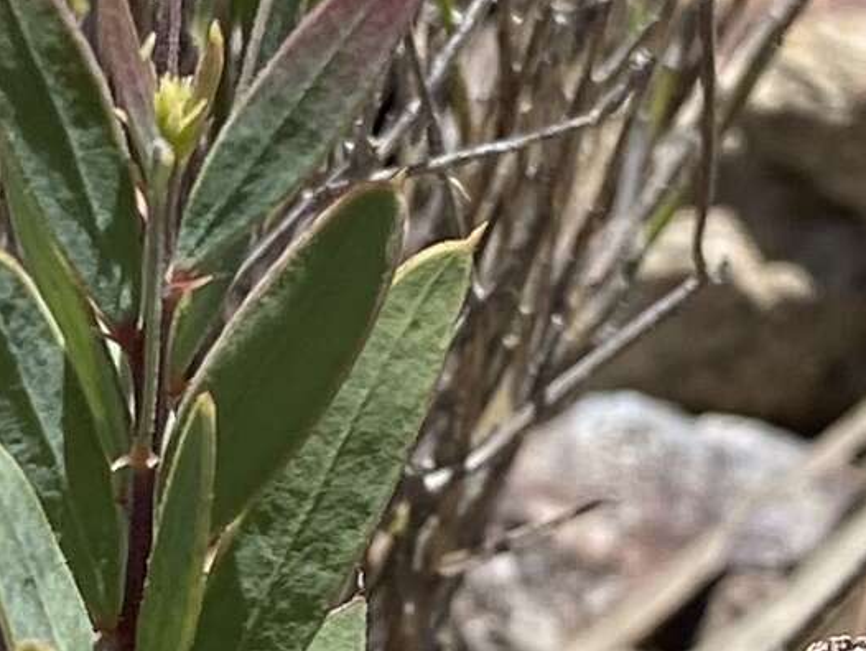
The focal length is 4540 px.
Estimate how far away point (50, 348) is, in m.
0.34
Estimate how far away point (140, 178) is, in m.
0.32
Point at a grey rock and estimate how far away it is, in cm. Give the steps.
Location: (626, 515)
Opposite edges: (455, 597), (799, 440)
Span in pixels = √((799 - 455)² + (597 - 440)²) = 378 px
Real span ≈ 4.9 cm
Distance = focal length · real span / span in pixels = 4540 · 4.9 / 378 = 58.9 cm
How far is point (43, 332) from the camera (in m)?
0.34
